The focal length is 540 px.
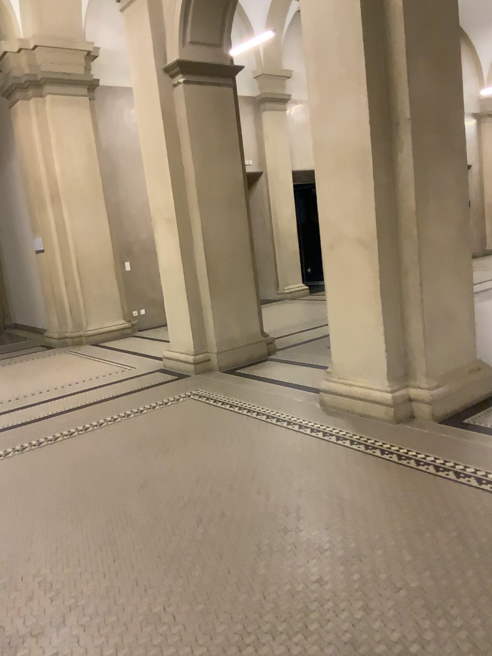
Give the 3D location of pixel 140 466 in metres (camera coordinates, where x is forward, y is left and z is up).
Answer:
(3.50, 0.67, -0.94)

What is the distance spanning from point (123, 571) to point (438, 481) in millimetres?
1648

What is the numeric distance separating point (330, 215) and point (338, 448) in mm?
1688

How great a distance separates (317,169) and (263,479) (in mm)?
2260

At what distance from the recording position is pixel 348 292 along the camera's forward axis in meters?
4.02

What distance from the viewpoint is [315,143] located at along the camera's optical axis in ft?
13.0

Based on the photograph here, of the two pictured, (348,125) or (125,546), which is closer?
(125,546)

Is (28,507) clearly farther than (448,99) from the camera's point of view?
No

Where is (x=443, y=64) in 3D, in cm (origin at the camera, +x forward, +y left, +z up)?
(372, -136, 176)

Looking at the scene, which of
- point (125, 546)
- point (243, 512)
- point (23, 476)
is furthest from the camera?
point (23, 476)

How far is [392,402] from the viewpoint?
3914 millimetres

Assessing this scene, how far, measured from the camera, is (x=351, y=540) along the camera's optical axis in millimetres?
2420

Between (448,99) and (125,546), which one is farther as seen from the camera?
(448,99)

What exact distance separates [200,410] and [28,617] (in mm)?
2473

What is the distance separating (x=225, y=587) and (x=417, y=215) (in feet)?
8.93

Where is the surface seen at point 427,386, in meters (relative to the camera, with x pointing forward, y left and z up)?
(3.91, -1.32, -0.48)

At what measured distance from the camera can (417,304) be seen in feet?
12.6

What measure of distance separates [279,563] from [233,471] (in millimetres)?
987

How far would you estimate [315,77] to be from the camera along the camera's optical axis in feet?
12.5

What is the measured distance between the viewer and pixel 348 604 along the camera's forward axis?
2.02 meters

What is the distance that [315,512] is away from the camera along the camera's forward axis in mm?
2695

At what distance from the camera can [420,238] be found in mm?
3836

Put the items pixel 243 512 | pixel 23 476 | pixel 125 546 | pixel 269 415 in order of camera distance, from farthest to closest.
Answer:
pixel 269 415, pixel 23 476, pixel 243 512, pixel 125 546
